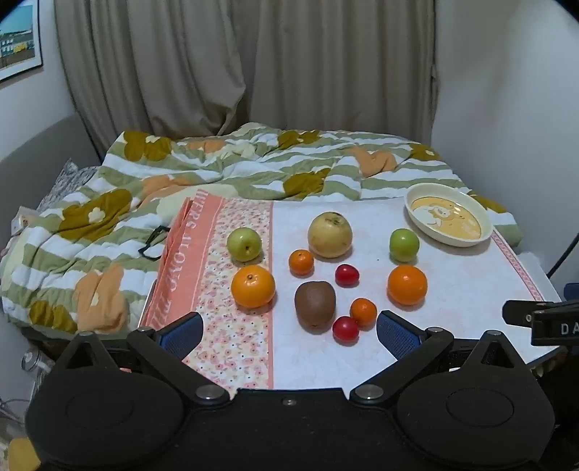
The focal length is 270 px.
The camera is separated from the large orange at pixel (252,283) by 34 centimetres.
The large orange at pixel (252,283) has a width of 6 centimetres.
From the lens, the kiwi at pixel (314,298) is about 33 centimetres away.
